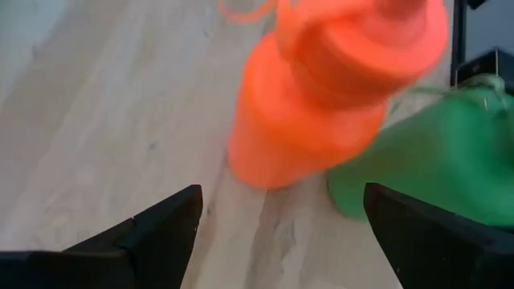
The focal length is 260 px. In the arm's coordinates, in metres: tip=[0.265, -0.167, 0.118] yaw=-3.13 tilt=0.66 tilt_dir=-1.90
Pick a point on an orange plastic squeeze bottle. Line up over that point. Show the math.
Orange plastic squeeze bottle: at (347, 49)
Going straight down, the gripper lands at: (236, 206)
Offset right in the image ≈ 0.005 m
Offset up in the image ≈ 0.037 m
Image right, in the arm's axes = (cos(yaw), sin(yaw)) = (cos(-3.13), sin(-3.13)) = (-1.000, -0.012)
Image up, in the arm's axes = (-sin(yaw), cos(yaw)) = (0.012, -1.000)
Move = offset right × image right + offset up × image up = 0.005 × (-1.000, -0.012) + 0.037 × (0.012, -1.000) = (-0.005, -0.037) m
New position = tip + move = (0.265, -0.167) + (-0.005, -0.037) = (0.260, -0.204) m
Length of the move = √((-0.005)² + (-0.037)²) = 0.037 m
Lined up already (within 0.02 m)? 0.037 ≥ 0.02, so no
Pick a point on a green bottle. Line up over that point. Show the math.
Green bottle: at (439, 156)
Going straight down, the gripper lands at: (236, 206)
Offset right in the image ≈ 0.087 m
Offset up in the image ≈ 0.019 m
Image right, in the arm's axes = (cos(yaw), sin(yaw)) = (cos(-3.13), sin(-3.13)) = (-1.000, -0.012)
Image up, in the arm's axes = (-sin(yaw), cos(yaw)) = (0.012, -1.000)
Move = offset right × image right + offset up × image up = 0.087 × (-1.000, -0.012) + 0.019 × (0.012, -1.000) = (-0.087, -0.020) m
New position = tip + move = (0.265, -0.167) + (-0.087, -0.020) = (0.178, -0.187) m
Length of the move = √((-0.087)² + (-0.020)²) = 0.089 m
Lined up already (within 0.02 m)? 0.089 ≥ 0.02, so no
